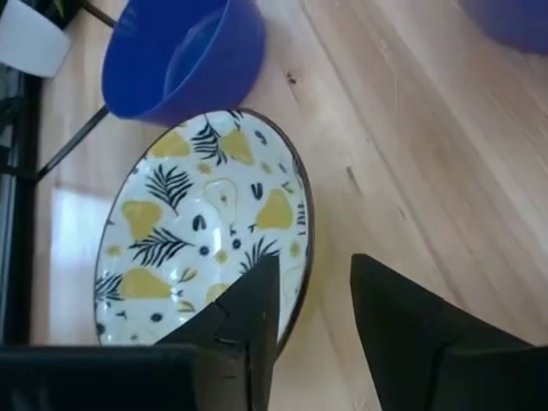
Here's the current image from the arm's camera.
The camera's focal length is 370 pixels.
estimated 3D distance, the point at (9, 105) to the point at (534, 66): 49.8 cm
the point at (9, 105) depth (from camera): 42.7 cm
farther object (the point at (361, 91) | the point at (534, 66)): The point at (361, 91)
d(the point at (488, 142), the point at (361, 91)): 6.5 cm
